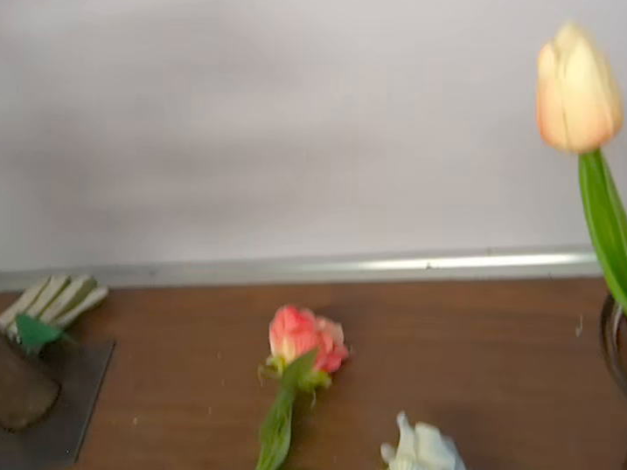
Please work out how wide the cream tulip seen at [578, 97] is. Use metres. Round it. 0.03 m.
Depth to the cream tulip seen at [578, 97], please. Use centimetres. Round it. 23 cm.
